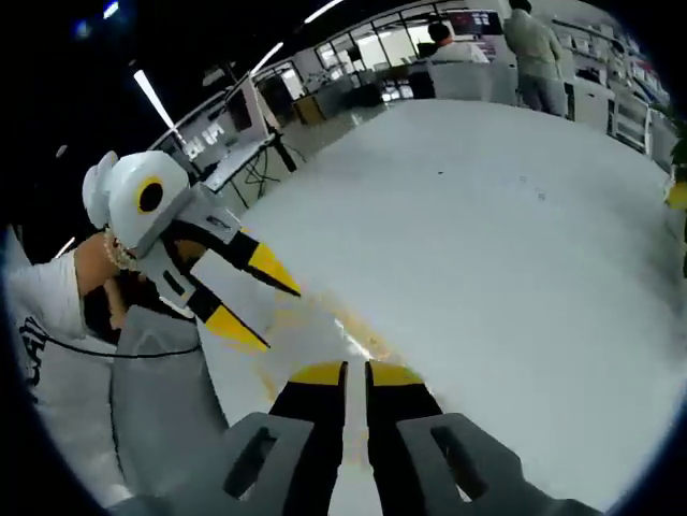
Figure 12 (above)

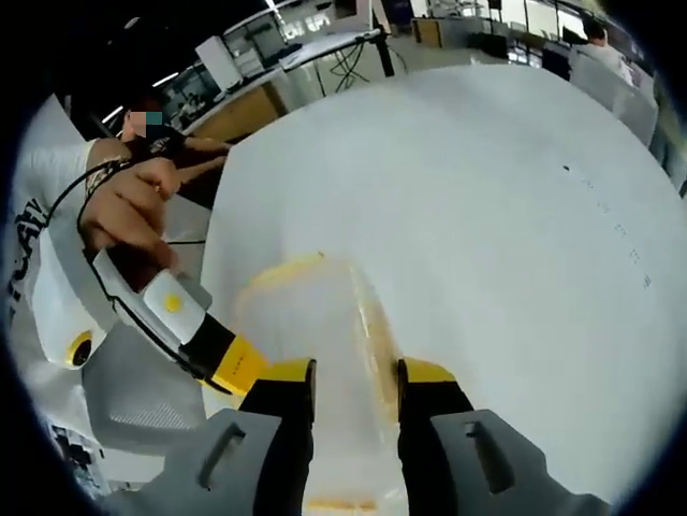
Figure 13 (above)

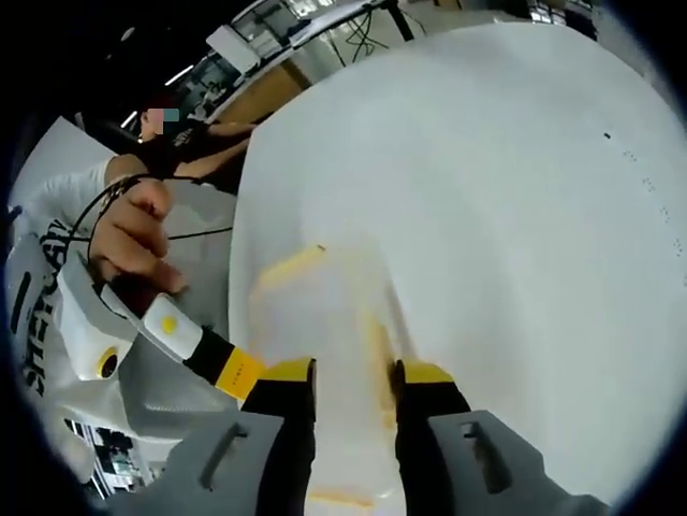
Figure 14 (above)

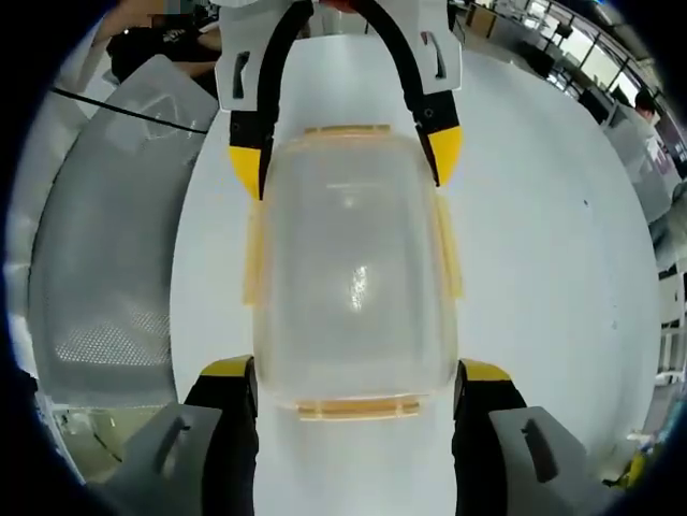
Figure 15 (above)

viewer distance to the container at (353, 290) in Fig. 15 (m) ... 0.16
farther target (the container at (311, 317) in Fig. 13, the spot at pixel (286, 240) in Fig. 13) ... spot at pixel (286, 240) in Fig. 13
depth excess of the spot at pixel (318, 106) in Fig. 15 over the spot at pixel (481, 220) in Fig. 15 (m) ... 0.05
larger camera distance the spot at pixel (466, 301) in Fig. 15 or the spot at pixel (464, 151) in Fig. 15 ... spot at pixel (464, 151) in Fig. 15
